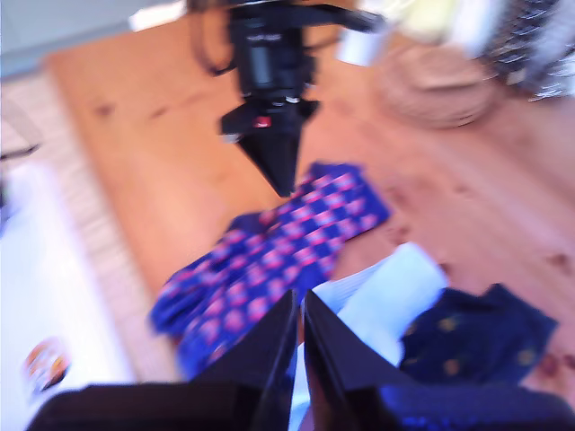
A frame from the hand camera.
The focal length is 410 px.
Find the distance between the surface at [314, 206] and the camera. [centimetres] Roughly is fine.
Its depth is about 49 centimetres.
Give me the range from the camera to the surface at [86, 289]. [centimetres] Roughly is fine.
It's about 43 centimetres away.
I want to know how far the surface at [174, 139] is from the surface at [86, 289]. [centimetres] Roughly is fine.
About 25 centimetres.
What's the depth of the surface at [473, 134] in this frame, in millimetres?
Roughly 620 millimetres from the viewpoint.
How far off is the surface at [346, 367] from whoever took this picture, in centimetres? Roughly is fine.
That's 8 centimetres.
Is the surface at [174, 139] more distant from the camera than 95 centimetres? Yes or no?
No.
